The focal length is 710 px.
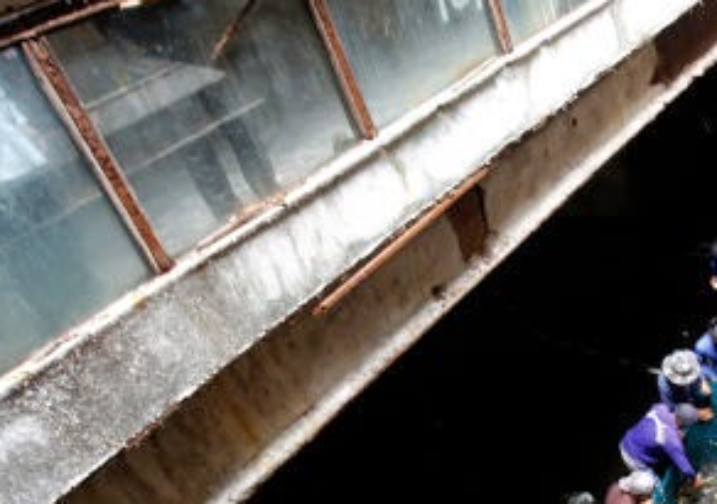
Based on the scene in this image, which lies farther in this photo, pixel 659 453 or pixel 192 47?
pixel 659 453

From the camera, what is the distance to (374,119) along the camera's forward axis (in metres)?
4.57

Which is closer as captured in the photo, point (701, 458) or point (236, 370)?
point (236, 370)

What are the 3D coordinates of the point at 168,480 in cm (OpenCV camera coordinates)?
(-92, 117, 376)

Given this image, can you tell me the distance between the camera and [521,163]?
5.48 metres

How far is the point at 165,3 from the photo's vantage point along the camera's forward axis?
149 inches

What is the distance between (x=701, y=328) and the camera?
400 inches

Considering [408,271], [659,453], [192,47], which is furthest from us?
[659,453]

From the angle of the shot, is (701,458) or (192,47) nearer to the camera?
(192,47)

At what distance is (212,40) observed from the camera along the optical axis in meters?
3.96

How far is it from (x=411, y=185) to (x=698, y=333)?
24.5 ft

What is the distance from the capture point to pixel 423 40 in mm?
4784

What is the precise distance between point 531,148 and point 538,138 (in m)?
0.12

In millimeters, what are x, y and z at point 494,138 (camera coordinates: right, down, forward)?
(993, -798, 5086)

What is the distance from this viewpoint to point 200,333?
3737 mm

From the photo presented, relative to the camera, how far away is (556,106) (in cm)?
548

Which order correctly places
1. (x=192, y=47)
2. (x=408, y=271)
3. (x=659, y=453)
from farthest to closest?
(x=659, y=453), (x=408, y=271), (x=192, y=47)

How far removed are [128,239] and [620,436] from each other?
702cm

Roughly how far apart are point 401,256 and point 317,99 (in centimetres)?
109

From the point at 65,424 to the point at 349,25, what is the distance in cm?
264

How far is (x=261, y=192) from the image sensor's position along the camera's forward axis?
411 cm

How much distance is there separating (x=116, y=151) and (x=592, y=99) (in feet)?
13.2

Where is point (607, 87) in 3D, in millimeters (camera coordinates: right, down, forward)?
(2227, -1465, 6180)
